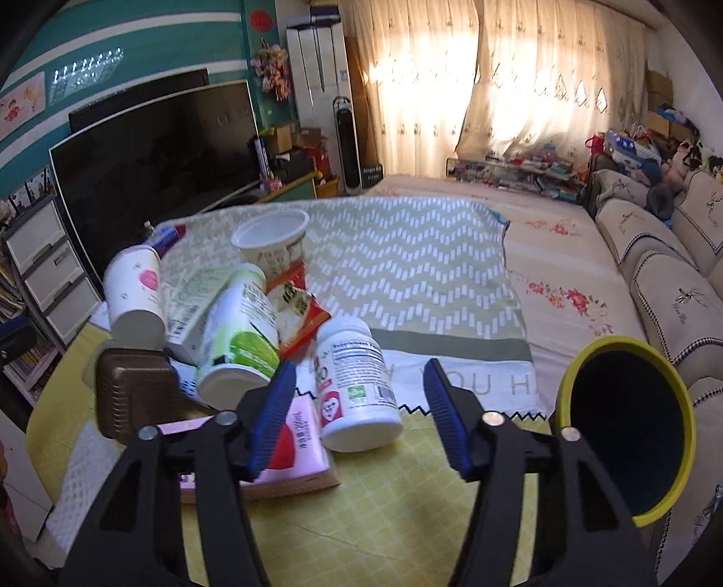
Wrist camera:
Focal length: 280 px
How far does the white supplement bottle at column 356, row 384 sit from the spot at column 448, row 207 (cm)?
30.8
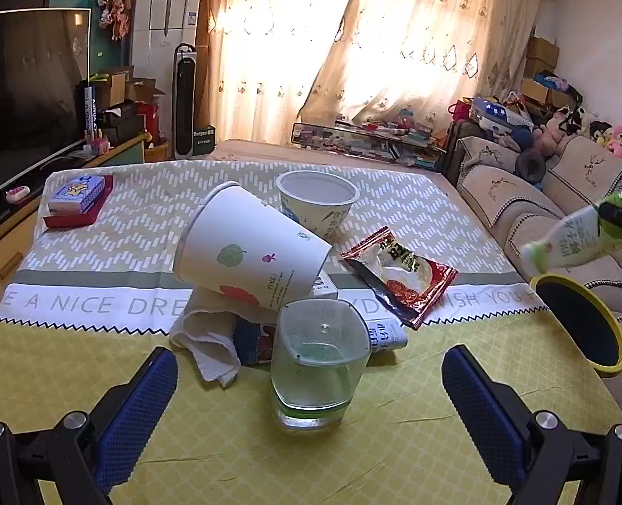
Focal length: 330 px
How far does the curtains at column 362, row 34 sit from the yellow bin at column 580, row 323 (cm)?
272.5
